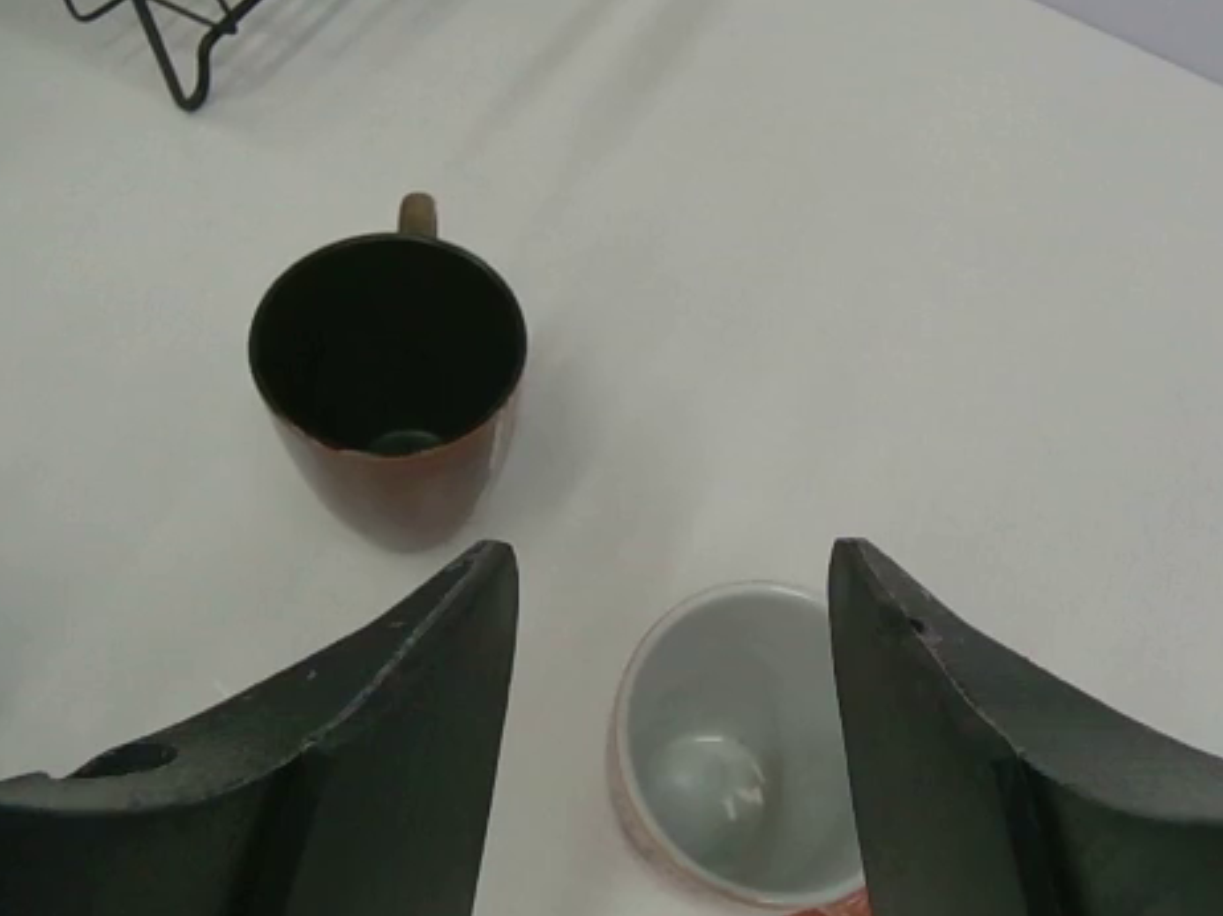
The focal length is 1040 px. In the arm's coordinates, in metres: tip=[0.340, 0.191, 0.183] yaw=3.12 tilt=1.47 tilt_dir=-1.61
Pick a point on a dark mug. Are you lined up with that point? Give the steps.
Dark mug: pixel (390, 337)
Where the gripper would land if lowered straight down: (611, 736)
Error right in the picture ≈ -0.066 m
Error up in the picture ≈ 0.119 m
Picture right, in the arm's axes = (cos(yaw), sin(yaw)) = (cos(3.12), sin(3.12)) = (-1.000, 0.022)
Picture up, in the arm's axes = (-sin(yaw), cos(yaw)) = (-0.022, -1.000)
Move = error right × picture right + error up × picture up = -0.066 × (-1.000, 0.022) + 0.119 × (-0.022, -1.000) = (0.063, -0.120) m
Target = tip + move = (0.340, 0.191) + (0.063, -0.120) = (0.403, 0.071) m
Length of the move = √(0.063² + (-0.120)²) = 0.136 m
Lined up (within 0.02 m)? 0.136 ≥ 0.02, so no
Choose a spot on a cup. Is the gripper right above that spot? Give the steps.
Cup: pixel (731, 792)
Where the gripper would land if lowered straight down: (611, 736)
Error right in the picture ≈ 0.043 m
Error up in the picture ≈ 0.012 m (measured in the arm's xy plane; from this camera angle, the point appears below the landing spot)
Picture right, in the arm's axes = (cos(yaw), sin(yaw)) = (cos(3.12), sin(3.12)) = (-1.000, 0.022)
Picture up, in the arm's axes = (-sin(yaw), cos(yaw)) = (-0.022, -1.000)
Move = error right × picture right + error up × picture up = 0.043 × (-1.000, 0.022) + 0.012 × (-0.022, -1.000) = (-0.043, -0.011) m
Target = tip + move = (0.340, 0.191) + (-0.043, -0.011) = (0.297, 0.180) m
Length of the move = √((-0.043)² + (-0.011)²) = 0.044 m
Lined up (within 0.02 m)? 0.044 ≥ 0.02, so no
